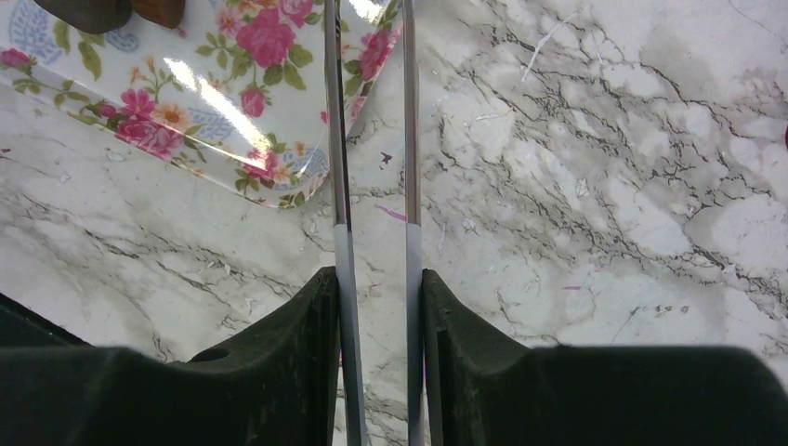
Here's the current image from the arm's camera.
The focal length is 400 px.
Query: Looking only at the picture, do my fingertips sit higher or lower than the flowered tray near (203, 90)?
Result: Lower.
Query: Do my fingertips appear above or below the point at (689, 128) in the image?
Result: Below.
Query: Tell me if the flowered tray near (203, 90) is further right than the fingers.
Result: Nope.
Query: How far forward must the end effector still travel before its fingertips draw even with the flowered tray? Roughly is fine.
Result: 0.10 meters.
